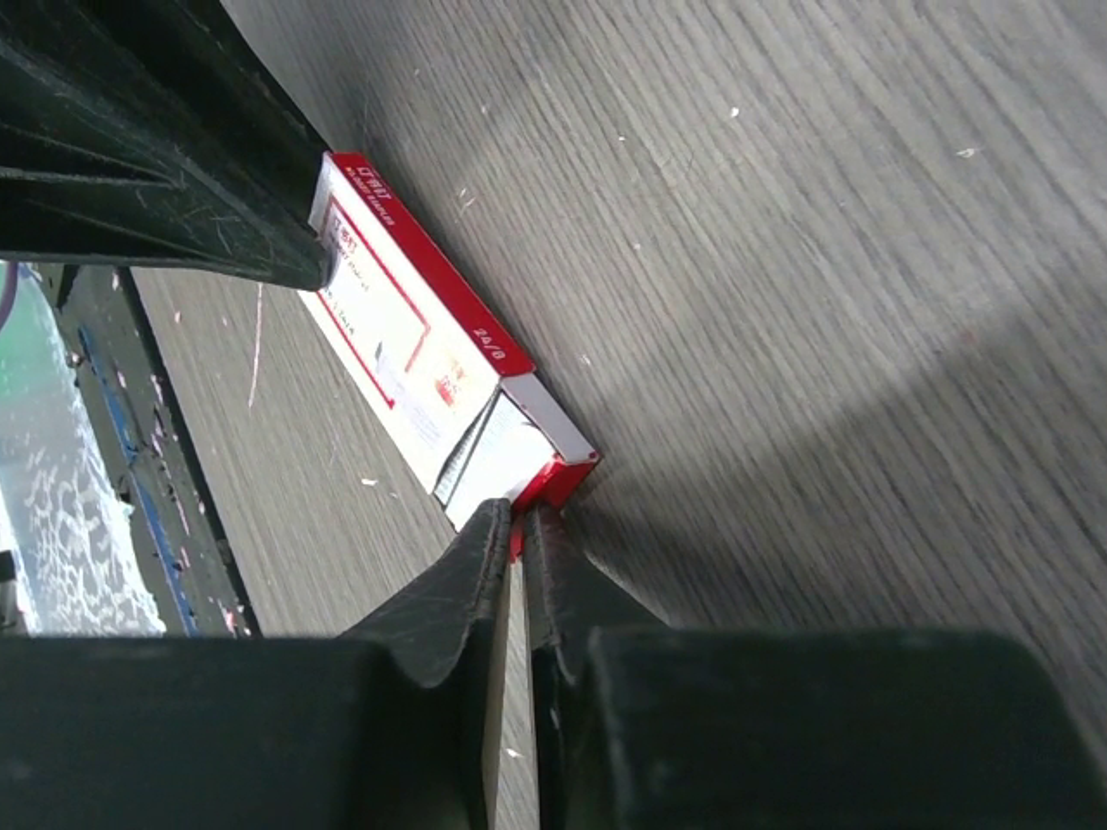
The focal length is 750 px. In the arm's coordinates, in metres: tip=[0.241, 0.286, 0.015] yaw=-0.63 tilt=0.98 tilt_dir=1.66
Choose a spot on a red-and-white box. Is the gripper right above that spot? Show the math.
Red-and-white box: at (490, 440)
Where the gripper would land: (537, 507)
Gap right in the picture ≈ -0.003 m
Gap up in the picture ≈ 0.015 m
Picture right, in the arm's axes = (cos(yaw), sin(yaw)) = (cos(-0.63), sin(-0.63)) = (0.808, -0.589)
Picture up, in the arm's axes = (-sin(yaw), cos(yaw)) = (0.589, 0.808)
Move = gap right * picture right + gap up * picture up = -0.003 * (0.808, -0.589) + 0.015 * (0.589, 0.808) = (0.006, 0.014) m
Target = tip + move = (0.241, 0.286) + (0.006, 0.014) = (0.247, 0.300) m
Length of the move = sqrt(0.006^2 + 0.014^2) = 0.015 m
Lined up (within 0.02 m)? 0.015 < 0.02, so yes
